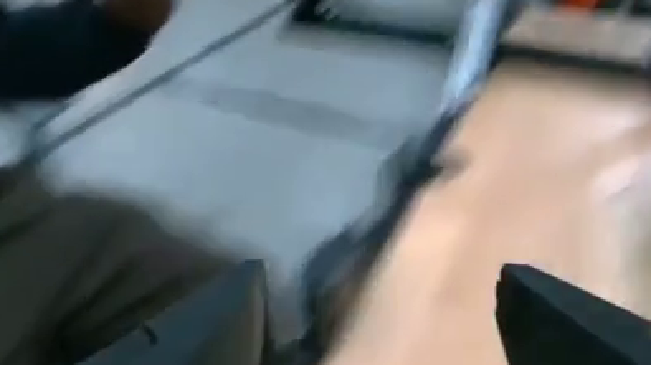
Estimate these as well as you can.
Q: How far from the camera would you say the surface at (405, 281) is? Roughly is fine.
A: 370 mm.
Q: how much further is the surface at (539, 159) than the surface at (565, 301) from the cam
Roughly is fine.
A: 410 mm.
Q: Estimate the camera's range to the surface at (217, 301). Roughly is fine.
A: 83 mm.
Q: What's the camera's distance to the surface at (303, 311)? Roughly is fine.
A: 316 mm.
